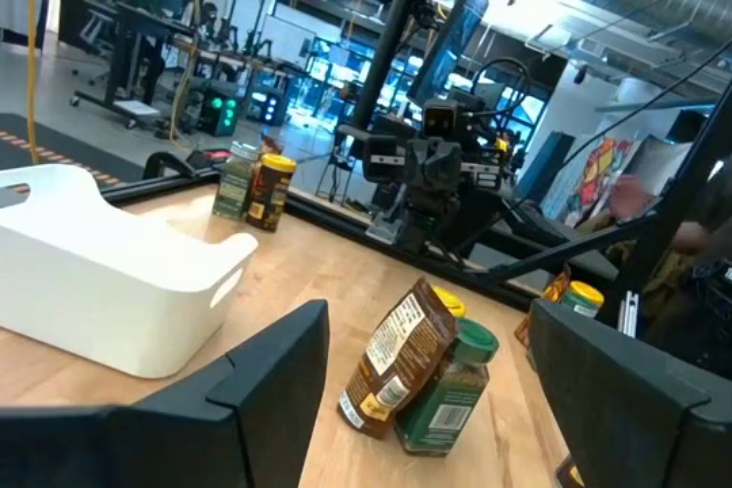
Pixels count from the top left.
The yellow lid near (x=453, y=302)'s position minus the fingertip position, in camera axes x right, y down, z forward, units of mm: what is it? (45, 25, 248)
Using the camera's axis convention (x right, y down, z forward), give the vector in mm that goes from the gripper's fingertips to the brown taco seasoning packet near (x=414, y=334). (11, 45, 221)
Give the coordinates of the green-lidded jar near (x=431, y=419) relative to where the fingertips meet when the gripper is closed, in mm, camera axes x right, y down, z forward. (25, 112, 226)
